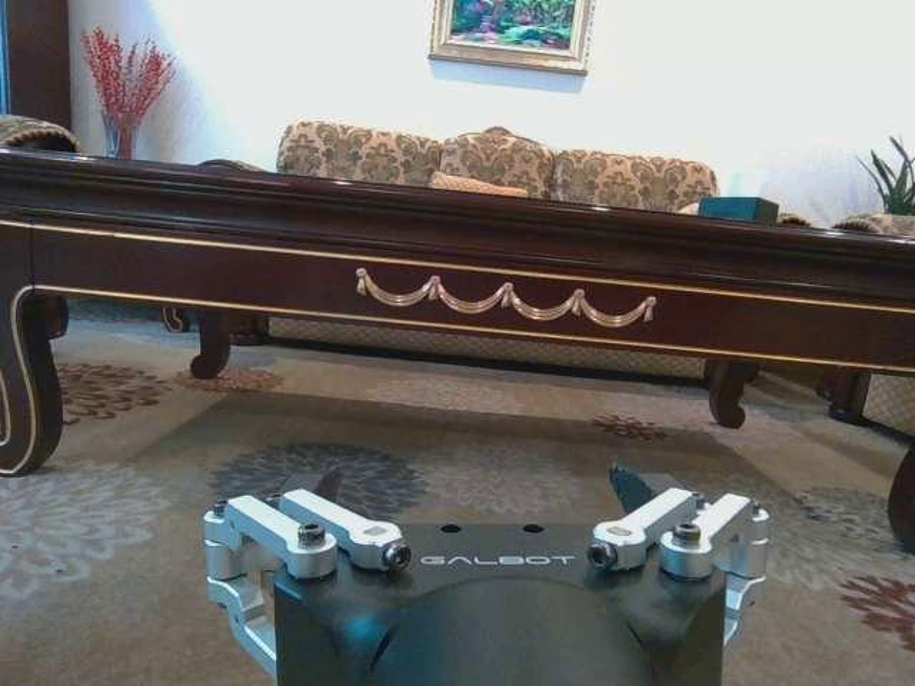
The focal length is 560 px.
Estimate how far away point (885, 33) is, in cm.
275.1
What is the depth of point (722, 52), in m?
2.772
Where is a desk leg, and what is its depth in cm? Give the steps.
Pixel: (30, 399)
Endpoints: (31, 296), (31, 470)
Size in the image = 470 - 296 = 174 px
Physical size ~ 28.8 cm
Depth = focal length * physical size / size in the image = 560 * 28.8 / 174 = 92.7 cm
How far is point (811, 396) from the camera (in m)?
2.158
